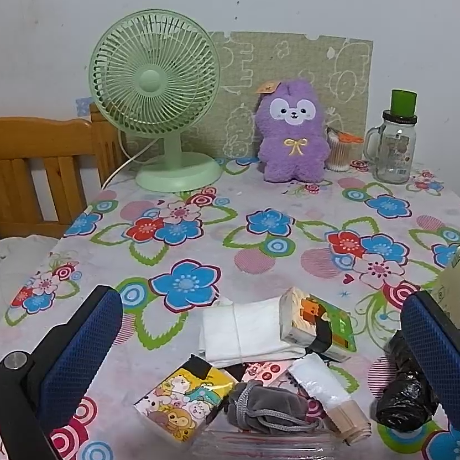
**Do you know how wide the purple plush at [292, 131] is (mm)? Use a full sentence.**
The estimated width of the purple plush at [292, 131] is 135 mm.

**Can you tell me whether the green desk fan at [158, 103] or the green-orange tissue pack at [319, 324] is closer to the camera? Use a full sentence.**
Looking at the green desk fan at [158, 103] and the green-orange tissue pack at [319, 324], the camera sits closer to the green-orange tissue pack.

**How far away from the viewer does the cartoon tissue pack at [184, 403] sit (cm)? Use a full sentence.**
The cartoon tissue pack at [184, 403] has a depth from the camera of 22.1 cm.

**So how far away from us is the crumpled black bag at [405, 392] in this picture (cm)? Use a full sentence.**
From the viewpoint of this photo, the crumpled black bag at [405, 392] is 22.2 cm away.

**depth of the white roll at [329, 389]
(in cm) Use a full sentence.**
Measured from the camera, the white roll at [329, 389] is 24.0 cm away.

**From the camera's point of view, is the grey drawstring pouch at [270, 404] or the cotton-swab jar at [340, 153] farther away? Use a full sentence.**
From the camera's viewpoint, the farther of the cotton-swab jar at [340, 153] and the grey drawstring pouch at [270, 404] is the cotton-swab jar.

